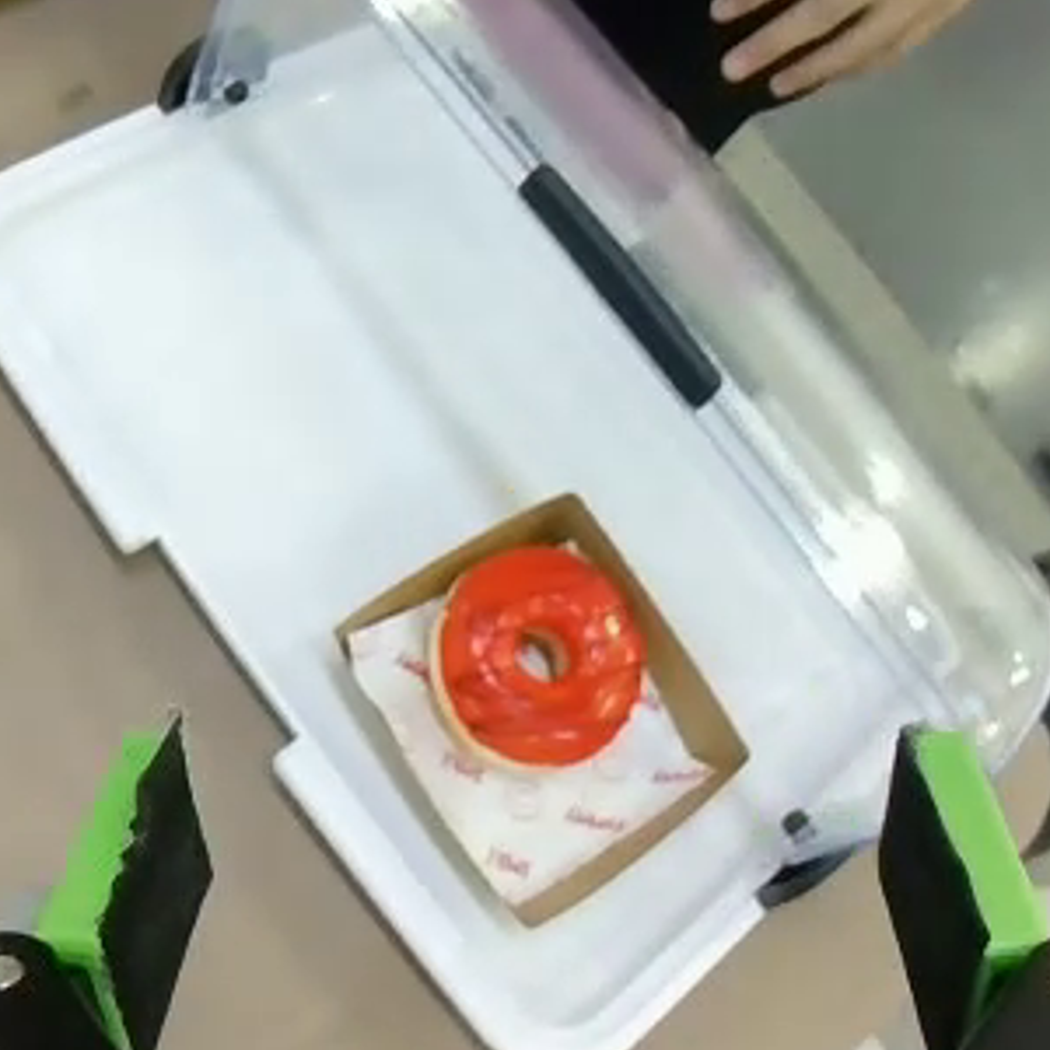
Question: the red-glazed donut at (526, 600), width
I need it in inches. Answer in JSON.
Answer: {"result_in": 3.5}

